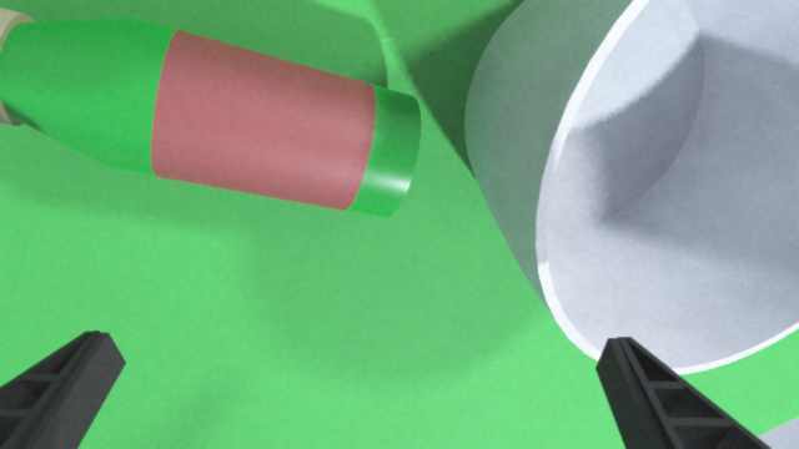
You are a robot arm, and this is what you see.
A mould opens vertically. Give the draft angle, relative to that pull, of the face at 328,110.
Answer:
52 degrees.
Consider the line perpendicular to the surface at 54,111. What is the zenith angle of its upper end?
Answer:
24 degrees.
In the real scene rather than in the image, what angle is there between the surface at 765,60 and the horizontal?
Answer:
79 degrees.
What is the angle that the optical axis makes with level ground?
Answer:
61 degrees.
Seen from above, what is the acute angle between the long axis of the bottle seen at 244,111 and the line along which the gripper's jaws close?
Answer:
17 degrees.
